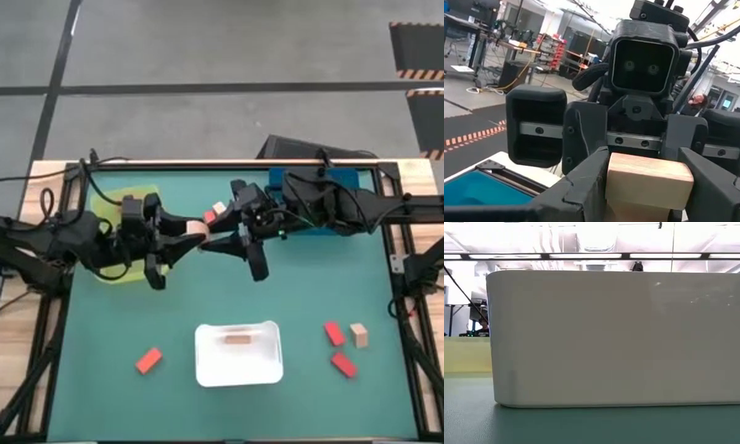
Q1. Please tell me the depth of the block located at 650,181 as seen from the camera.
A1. Roughly 7.9 cm.

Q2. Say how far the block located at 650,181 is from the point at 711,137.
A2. It's about 11.8 cm.

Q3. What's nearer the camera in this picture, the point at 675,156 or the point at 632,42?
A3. The point at 675,156 is closer to the camera.

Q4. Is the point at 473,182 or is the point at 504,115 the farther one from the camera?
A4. the point at 504,115

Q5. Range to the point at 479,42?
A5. Looks like 433.3 cm.

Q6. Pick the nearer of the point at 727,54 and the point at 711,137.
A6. The point at 711,137, by the look of it.

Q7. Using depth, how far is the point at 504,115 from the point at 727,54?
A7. Around 434.2 cm.

